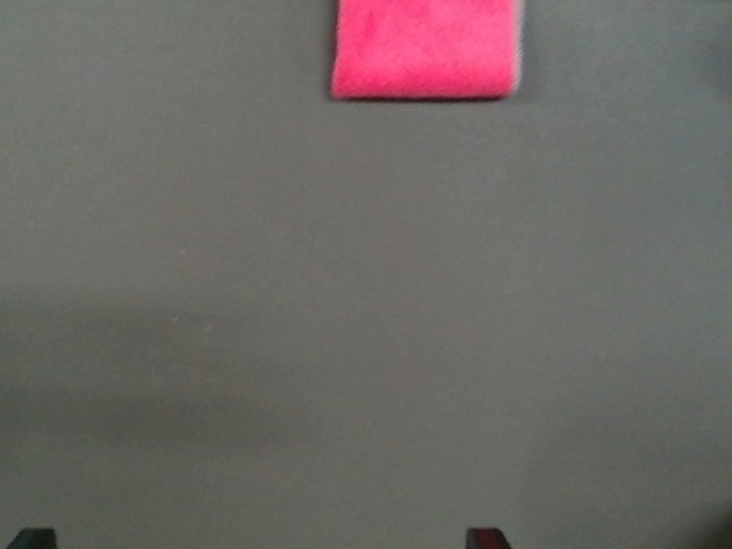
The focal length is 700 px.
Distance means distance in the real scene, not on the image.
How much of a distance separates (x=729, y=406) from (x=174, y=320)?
16.62 inches

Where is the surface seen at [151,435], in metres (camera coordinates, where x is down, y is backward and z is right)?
(0.130, -0.542, -0.174)

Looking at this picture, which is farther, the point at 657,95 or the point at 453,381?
the point at 453,381

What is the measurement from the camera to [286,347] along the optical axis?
0.527m

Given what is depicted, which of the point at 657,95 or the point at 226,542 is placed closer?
the point at 657,95

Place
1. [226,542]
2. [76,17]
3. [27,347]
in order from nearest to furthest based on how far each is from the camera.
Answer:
[76,17] → [27,347] → [226,542]

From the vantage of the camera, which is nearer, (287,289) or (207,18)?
(207,18)

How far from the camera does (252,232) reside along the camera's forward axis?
50.8cm

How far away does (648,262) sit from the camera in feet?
1.697

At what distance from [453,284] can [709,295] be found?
7.18 inches

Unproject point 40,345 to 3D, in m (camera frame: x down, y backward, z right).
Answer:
(0.056, -0.524, -0.258)

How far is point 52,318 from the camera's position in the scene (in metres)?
0.520

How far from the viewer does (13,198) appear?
49.9 cm

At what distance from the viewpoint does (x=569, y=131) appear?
0.497 m

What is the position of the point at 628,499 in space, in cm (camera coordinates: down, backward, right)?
(17.7, -55.8, 20.4)

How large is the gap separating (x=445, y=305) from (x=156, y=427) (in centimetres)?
24.8

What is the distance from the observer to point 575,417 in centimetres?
54.2

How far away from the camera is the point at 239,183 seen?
1.640ft

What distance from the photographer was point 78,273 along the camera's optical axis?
1.680ft

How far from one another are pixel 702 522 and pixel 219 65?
1.662 ft

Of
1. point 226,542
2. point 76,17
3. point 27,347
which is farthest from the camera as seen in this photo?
point 226,542

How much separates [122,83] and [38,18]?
73 millimetres

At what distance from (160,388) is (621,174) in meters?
0.374
